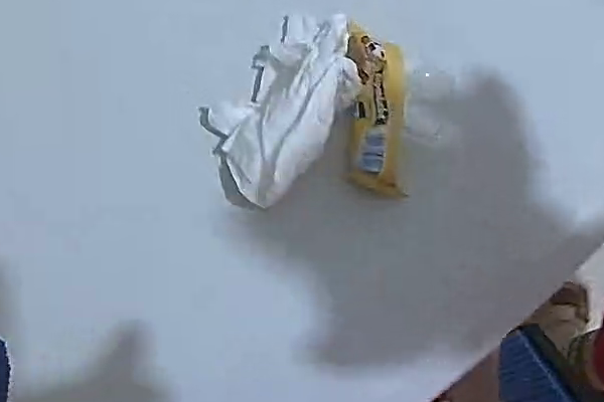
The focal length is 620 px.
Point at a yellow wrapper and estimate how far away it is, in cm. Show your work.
Location: (379, 125)
Edges: (377, 40), (377, 195)
Size in the image = 195 - 40 = 155 px
Physical size ≈ 9.0 cm
Distance = focal length × physical size / size in the image = 620 × 9.0 / 155 = 36.0 cm
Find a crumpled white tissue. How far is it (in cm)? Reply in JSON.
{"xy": [281, 109], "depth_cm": 34.9}
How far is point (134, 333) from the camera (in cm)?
33.9
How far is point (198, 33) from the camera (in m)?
0.399
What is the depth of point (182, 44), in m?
0.397
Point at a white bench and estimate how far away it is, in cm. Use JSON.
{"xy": [54, 106], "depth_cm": 39.0}
